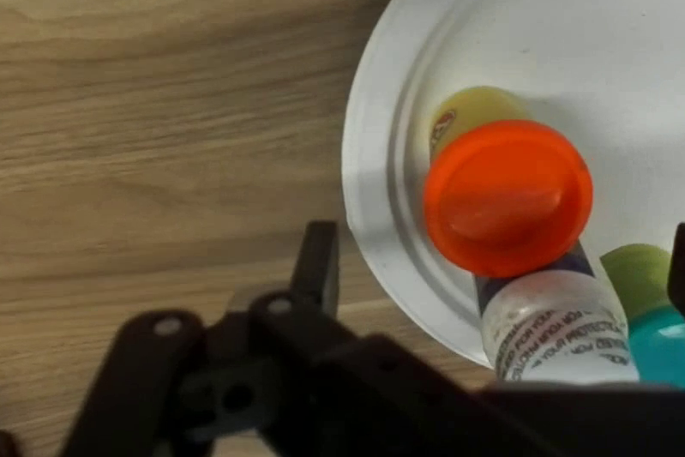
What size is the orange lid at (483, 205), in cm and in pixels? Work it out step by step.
Physical size ≈ 4.9 cm
Endpoints: (426, 225), (587, 171)
Size in pixels = √((587 − 426)² + (225 − 171)²) = 170 px
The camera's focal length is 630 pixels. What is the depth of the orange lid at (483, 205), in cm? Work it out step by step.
Distance from the camera = focal length × physical size ÷ size in pixels = 630 × 4.9 ÷ 170 = 18.2 cm
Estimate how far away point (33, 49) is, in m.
0.228
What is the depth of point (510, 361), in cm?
18.4
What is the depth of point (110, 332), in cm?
28.6
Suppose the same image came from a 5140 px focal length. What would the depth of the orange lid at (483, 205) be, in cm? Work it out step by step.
Distance from the camera = focal length × physical size ÷ size in pixels = 5140 × 4.9 ÷ 170 = 148.2 cm
